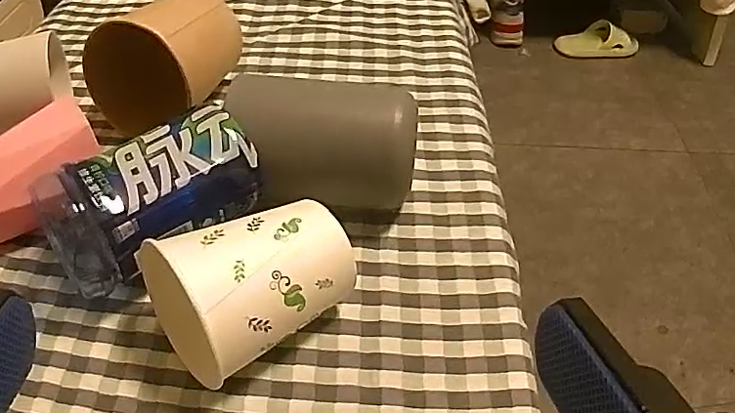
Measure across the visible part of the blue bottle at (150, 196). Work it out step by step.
Physical size ≈ 11.2 cm
Endpoints: (51, 246), (252, 146)
Size in the image = sqrt((252 - 51)^2 + (246 - 146)^2) = 225 px
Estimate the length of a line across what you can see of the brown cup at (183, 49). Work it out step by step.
Physical size ≈ 11.3 cm
Endpoints: (89, 92), (238, 26)
Size in the image = sqrt((238 - 89)^2 + (92 - 26)^2) = 163 px
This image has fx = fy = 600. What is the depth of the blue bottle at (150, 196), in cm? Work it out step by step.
Distance = focal length * physical size / size in the image = 600 * 11.2 / 225 = 29.9 cm
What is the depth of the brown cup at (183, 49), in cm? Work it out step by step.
Distance = focal length * physical size / size in the image = 600 * 11.3 / 163 = 41.6 cm
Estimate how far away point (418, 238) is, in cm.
32.1
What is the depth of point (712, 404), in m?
0.655
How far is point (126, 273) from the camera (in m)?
0.274
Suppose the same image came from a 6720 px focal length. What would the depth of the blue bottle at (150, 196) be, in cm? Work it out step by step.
Distance = focal length * physical size / size in the image = 6720 * 11.2 / 225 = 334.5 cm
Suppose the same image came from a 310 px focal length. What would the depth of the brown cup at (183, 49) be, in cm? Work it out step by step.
Distance = focal length * physical size / size in the image = 310 * 11.3 / 163 = 21.5 cm
